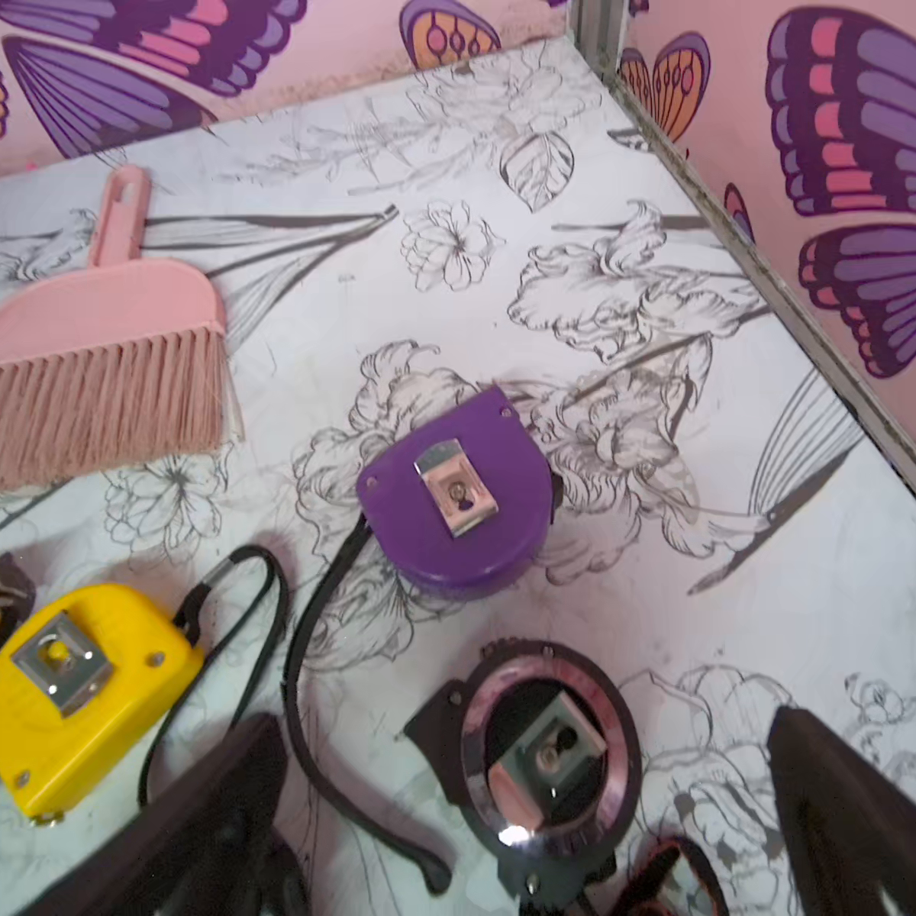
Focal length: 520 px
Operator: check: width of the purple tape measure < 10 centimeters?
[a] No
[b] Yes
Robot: [b] Yes
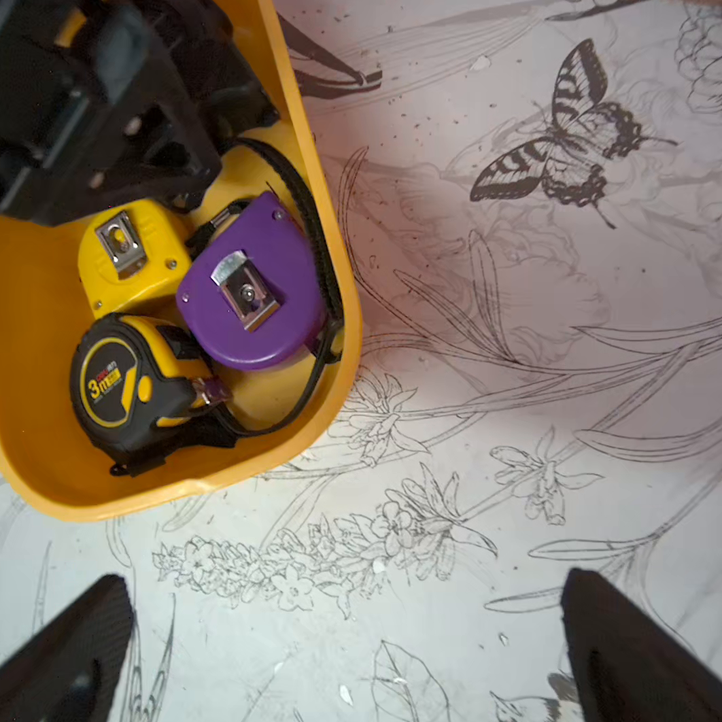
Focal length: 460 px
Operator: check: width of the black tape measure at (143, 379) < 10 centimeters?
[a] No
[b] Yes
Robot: [b] Yes
